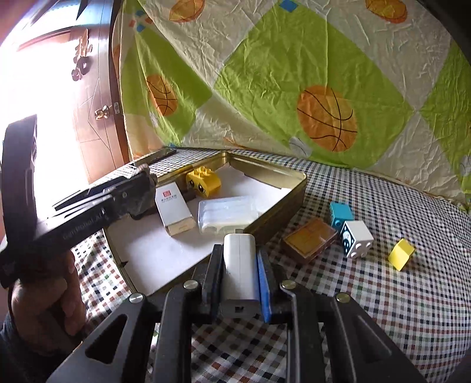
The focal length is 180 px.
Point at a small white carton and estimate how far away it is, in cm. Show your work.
Position in the image: (175, 207)
Edges: (159, 215), (186, 203)
Size in pixels = sqrt((186 - 159)^2 + (215 - 203)^2) = 30 px
Physical size: about 4.1 cm
Depth = focal length * physical size / size in pixels = 180 * 4.1 / 30 = 24.6 cm
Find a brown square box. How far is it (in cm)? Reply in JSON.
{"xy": [310, 239], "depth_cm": 20.8}
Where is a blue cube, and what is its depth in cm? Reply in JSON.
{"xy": [341, 213], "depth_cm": 22.5}
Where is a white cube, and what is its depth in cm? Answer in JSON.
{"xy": [356, 239], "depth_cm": 18.1}
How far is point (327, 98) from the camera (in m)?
0.329
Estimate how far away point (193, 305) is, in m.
0.065
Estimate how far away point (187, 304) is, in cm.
6.2
